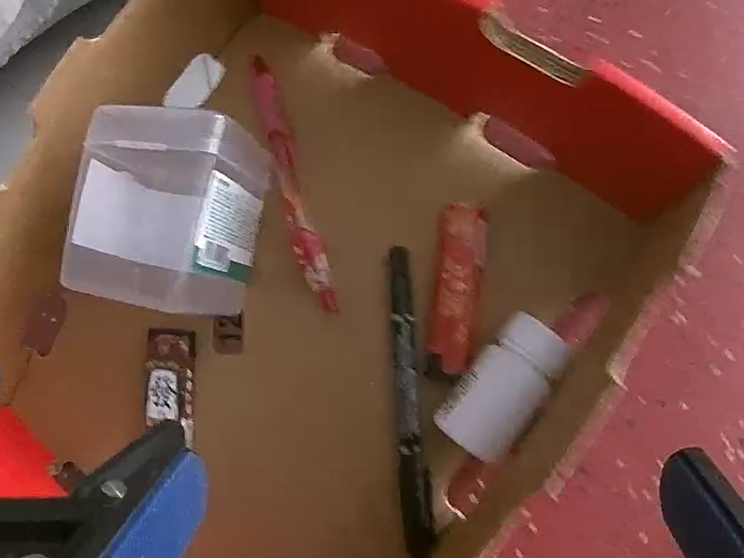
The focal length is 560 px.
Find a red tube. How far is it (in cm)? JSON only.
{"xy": [453, 289], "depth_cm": 22.8}
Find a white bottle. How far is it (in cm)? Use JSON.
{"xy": [504, 386], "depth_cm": 20.4}
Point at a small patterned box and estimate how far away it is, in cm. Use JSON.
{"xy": [167, 386], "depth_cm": 23.0}
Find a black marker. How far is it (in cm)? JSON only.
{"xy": [405, 386], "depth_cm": 22.6}
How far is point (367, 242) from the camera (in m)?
0.24
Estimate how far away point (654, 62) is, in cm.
25.0
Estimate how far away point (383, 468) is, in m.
0.23
